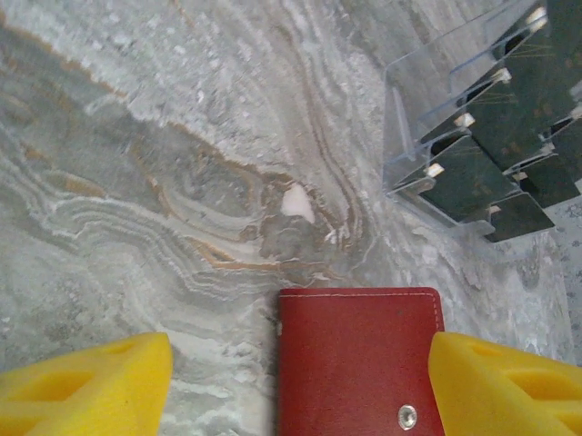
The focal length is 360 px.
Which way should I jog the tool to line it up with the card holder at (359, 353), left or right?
right
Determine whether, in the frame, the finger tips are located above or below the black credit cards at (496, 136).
Below
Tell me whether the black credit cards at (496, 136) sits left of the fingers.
No
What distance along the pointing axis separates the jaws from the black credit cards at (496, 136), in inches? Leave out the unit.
6
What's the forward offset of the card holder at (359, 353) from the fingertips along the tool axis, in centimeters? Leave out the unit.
4
